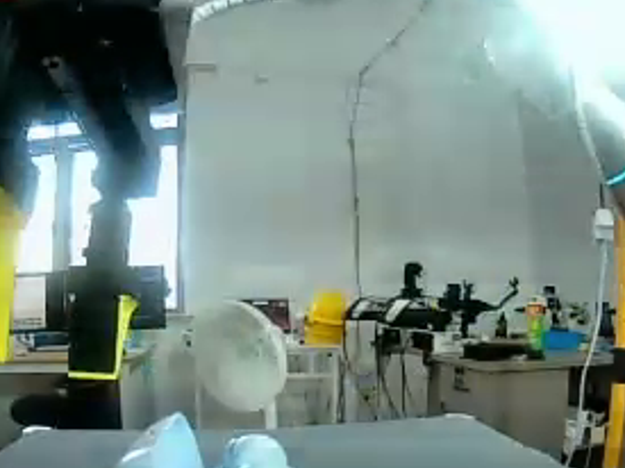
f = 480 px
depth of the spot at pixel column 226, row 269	2.77 m
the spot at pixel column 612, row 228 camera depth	0.91 m
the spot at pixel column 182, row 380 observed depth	2.50 m
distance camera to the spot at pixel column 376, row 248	2.88 m
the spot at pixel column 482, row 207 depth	2.99 m
